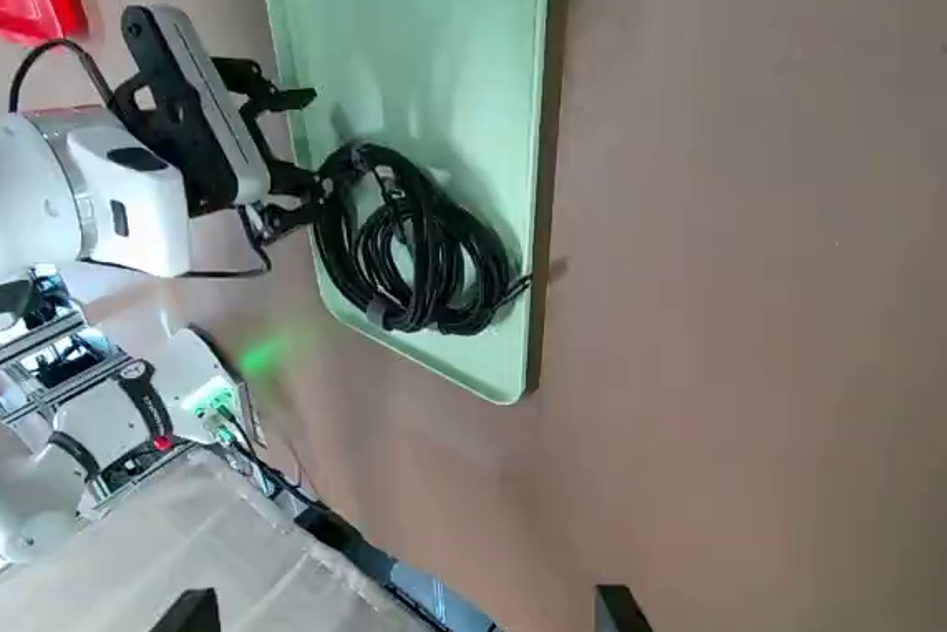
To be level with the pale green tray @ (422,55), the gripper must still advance 32.7 cm.
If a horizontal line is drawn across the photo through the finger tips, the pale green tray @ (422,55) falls above it.
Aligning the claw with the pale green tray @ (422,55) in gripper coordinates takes 1.1 cm to the left and 23.7 cm up.
